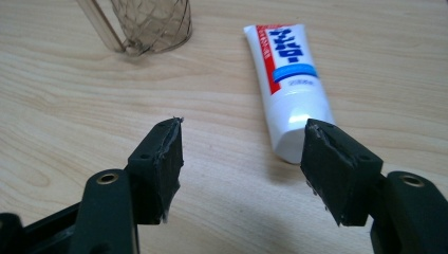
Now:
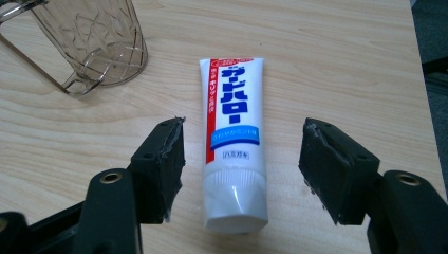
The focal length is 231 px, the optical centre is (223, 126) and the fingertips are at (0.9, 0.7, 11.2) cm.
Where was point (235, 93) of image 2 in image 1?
[287, 44]
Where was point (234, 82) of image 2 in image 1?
[283, 38]
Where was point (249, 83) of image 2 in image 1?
[299, 37]
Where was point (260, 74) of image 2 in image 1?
[306, 34]
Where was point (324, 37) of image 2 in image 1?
[359, 11]
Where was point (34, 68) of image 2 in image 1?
[104, 20]
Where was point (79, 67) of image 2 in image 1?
[132, 34]
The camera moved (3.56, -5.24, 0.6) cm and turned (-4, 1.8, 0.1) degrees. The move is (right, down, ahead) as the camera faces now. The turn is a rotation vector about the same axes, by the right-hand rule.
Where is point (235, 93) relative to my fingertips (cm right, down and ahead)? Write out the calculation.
In image 1: (287, 44)
Lens distortion: small
Corrected for the turn = (287, 44) rotated by (4, -1.8, -0.1) degrees = (281, 26)
Parallax in y = 26 - 93 = -67 px
Pixels from centre = 26 - 126 = -100 px
Depth = (focal length * move down - pixels from centre * move ahead) / parallax = (231 * (-5.24) - (-100) * 0.6) / (-67) = (-1210.44 - (-60)) / (-67) = -1150.44 / (-67) = 17.2 cm
Right of the camera = (x - centre x) * depth / focal length = (235 - 223) * 17.2 / 231 = 0.9 cm
Down from the camera = (y - centre y) * depth / focal length = (93 - 126) * 17.2 / 231 = -2.5 cm
From the fingertips = (right, down, depth) - fingertips = (0.9, -2.5, 17.2) - (0.9, 0.7, 11.2) = (0.0, -3.2, 6.0) cm
Between the fingers? no
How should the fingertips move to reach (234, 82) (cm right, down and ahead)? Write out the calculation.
In image 1: (283, 38)
Lens distortion: small
Corrected for the turn = (283, 38) rotated by (4, -1.8, -0.1) degrees = (277, 20)
Parallax in y = 20 - 82 = -62 px
Pixels from centre = 20 - 126 = -106 px
Depth = (focal length * move down - pixels from centre * move ahead) / parallax = (231 * (-5.24) - (-106) * 0.6) / (-62) = (-1210.44 - (-63.6)) / (-62) = -1146.84 / (-62) = 18.5 cm
Right of the camera = (x - centre x) * depth / focal length = (234 - 223) * 18.5 / 231 = 0.9 cm
Down from the camera = (y - centre y) * depth / focal length = (82 - 126) * 18.5 / 231 = -3.5 cm
From the fingertips = (right, down, depth) - fingertips = (0.9, -3.5, 18.5) - (0.9, 0.7, 11.2) = (0.0, -4.2, 7.3) cm
Between the fingers? no
